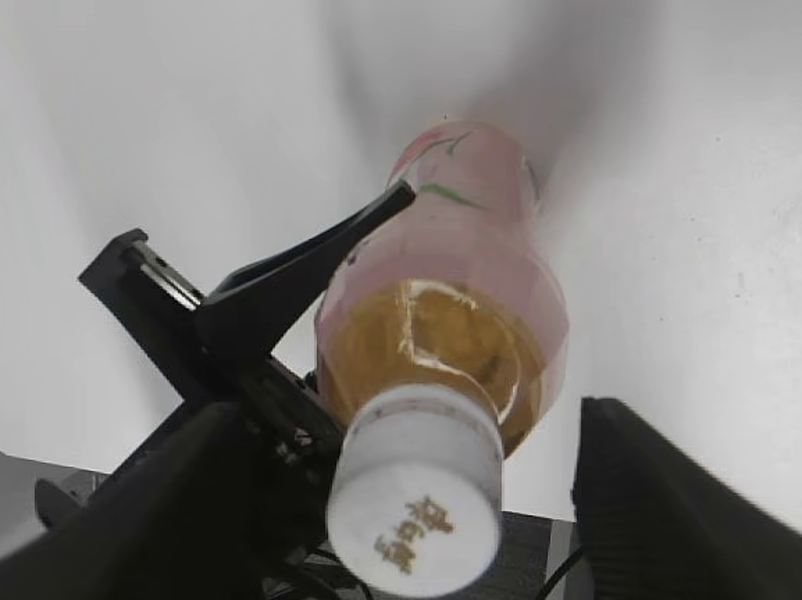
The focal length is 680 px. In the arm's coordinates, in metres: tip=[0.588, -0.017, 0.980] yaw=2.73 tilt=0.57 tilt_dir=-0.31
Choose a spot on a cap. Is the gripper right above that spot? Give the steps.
Cap: pixel (416, 489)
Spot straight below the gripper: (412, 450)
Gap right in the image ≈ 0.004 m
Gap up in the image ≈ -0.004 m
Image right, in the arm's axes = (cos(yaw), sin(yaw)) = (cos(2.73), sin(2.73)) = (-0.916, 0.400)
Image up, in the arm's axes = (-sin(yaw), cos(yaw)) = (-0.400, -0.916)
Move = gap right · image right + gap up · image up = 0.004 · (-0.916, 0.400) + (-0.004) · (-0.400, -0.916) = (-0.002, 0.005) m
New position = tip + move = (0.588, -0.017) + (-0.002, 0.005) = (0.586, -0.012) m
Distance to move = √((-0.002)² + 0.005²) = 0.005 m
Lined up (within 0.02 m)? 0.005 < 0.02, so yes
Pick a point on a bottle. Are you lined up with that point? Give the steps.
Bottle: pixel (457, 307)
Spot straight below the gripper: (412, 450)
Gap right in the image ≈ -0.010 m (measured in the arm's xy plane; from this camera angle, the point appears right of the landing spot)
Gap up in the image ≈ 0.010 m
Image right, in the arm's axes = (cos(yaw), sin(yaw)) = (cos(2.73), sin(2.73)) = (-0.916, 0.400)
Image up, in the arm's axes = (-sin(yaw), cos(yaw)) = (-0.400, -0.916)
Move = gap right · image right + gap up · image up = -0.010 · (-0.916, 0.400) + 0.010 · (-0.400, -0.916) = (0.005, -0.013) m
New position = tip + move = (0.588, -0.017) + (0.005, -0.013) = (0.593, -0.030) m
Distance to move = √(0.005² + (-0.013)²) = 0.014 m
Lined up (within 0.02 m)? 0.014 < 0.02, so yes
